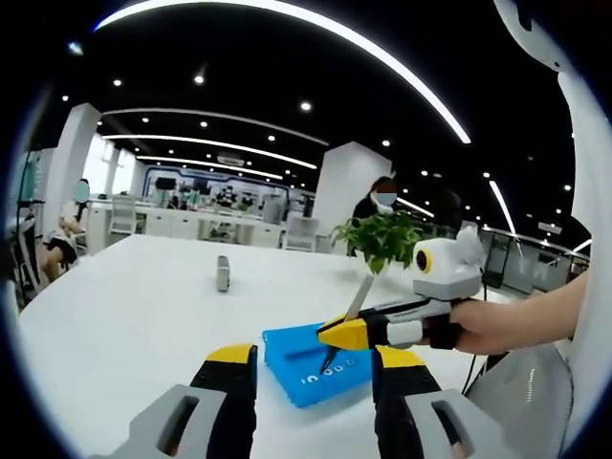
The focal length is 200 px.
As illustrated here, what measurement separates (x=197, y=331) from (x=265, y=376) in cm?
15.0

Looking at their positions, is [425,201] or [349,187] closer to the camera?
[349,187]

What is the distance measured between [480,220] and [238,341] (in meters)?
6.036

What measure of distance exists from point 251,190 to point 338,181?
8.810 ft

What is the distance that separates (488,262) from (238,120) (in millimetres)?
6704

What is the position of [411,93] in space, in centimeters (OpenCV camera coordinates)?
(115.2, -191.2, 171.3)

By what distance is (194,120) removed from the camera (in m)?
3.034

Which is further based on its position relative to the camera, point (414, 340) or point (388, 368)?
point (414, 340)

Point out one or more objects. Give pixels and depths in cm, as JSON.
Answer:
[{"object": "tweezers", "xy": [360, 296], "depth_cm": 19.4}, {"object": "potted plant", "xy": [382, 239], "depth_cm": 70.9}, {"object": "container", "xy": [287, 368], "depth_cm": 20.5}]

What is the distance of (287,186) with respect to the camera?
529.9cm

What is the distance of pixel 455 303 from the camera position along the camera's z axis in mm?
161

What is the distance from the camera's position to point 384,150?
11.325ft

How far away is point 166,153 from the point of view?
13.481ft

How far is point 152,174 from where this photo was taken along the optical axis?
4.034 m

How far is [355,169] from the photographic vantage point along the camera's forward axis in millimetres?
3321

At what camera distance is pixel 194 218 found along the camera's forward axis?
7.300 feet

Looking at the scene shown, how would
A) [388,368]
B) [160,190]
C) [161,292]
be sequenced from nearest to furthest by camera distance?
[388,368] < [161,292] < [160,190]

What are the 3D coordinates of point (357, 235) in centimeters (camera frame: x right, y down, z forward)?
(16.4, -5.7, 82.4)
